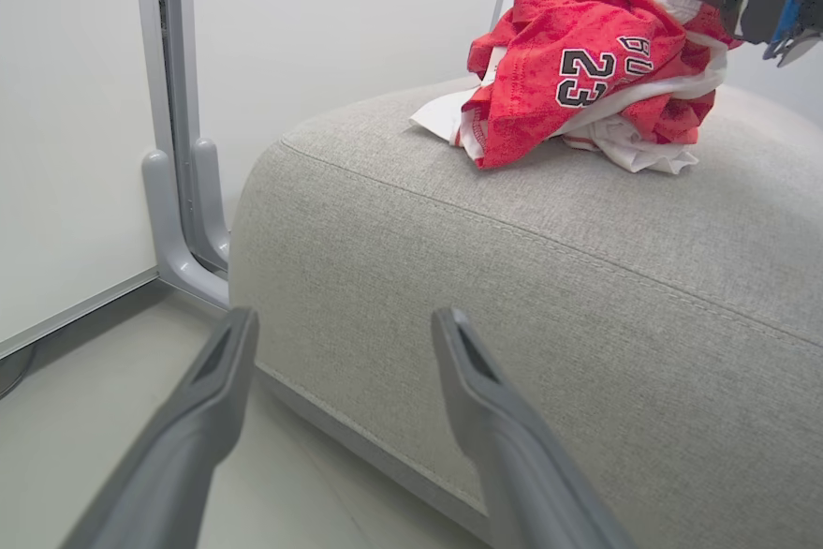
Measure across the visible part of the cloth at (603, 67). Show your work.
True size ≈ 17.1 cm
Endpoints: (468, 63), (723, 71)
Size in pixels = √((723 − 468)² + (71 − 63)²) = 255 px
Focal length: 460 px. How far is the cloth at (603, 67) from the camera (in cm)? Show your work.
Depth = focal length × true size / size in pixels = 460 × 17.1 / 255 = 30.8 cm
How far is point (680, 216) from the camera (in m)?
0.272
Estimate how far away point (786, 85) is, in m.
0.966
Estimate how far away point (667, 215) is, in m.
0.273
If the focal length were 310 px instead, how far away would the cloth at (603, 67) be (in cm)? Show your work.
Depth = focal length × true size / size in pixels = 310 × 17.1 / 255 = 20.8 cm
